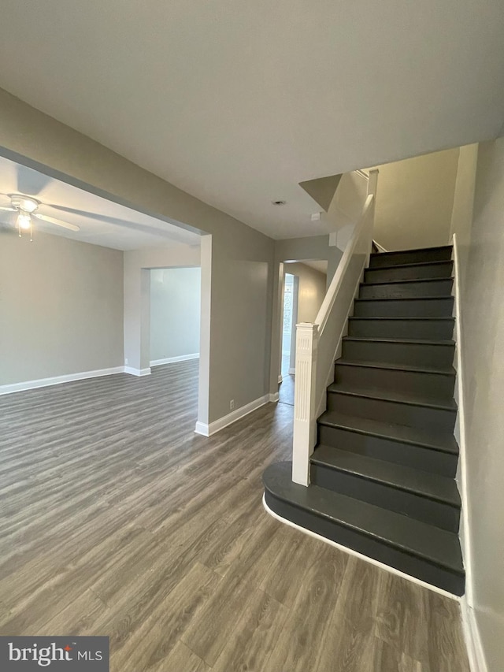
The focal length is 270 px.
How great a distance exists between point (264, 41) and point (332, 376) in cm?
227

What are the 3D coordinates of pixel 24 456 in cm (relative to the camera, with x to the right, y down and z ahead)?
(-215, 114, 257)

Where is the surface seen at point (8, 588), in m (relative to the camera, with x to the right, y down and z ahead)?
(-1.26, 1.30, 1.40)

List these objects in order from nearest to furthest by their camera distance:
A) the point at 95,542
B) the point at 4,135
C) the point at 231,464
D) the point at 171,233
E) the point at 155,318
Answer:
1. the point at 4,135
2. the point at 95,542
3. the point at 231,464
4. the point at 171,233
5. the point at 155,318

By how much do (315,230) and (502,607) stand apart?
3.56 m

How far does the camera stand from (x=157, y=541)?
172cm

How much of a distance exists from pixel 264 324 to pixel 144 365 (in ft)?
10.1

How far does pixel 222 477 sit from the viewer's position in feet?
7.90

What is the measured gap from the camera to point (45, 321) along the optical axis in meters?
4.74

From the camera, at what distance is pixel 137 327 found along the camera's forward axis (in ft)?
18.8

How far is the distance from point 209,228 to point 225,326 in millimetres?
1111

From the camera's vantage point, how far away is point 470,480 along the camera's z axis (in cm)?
152

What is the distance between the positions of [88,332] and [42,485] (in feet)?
12.3

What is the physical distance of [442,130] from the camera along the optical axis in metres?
1.56

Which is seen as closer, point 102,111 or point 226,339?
point 102,111

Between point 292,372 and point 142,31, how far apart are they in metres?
6.04

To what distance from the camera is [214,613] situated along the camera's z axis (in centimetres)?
132

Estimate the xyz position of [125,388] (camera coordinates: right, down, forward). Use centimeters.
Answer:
(-224, 94, 482)

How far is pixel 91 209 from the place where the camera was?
3.13 m

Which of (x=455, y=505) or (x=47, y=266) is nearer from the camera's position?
(x=455, y=505)

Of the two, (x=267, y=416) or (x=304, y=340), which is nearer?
(x=304, y=340)

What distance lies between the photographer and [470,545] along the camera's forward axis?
1.41 meters

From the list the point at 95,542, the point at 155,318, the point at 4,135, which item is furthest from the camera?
the point at 155,318
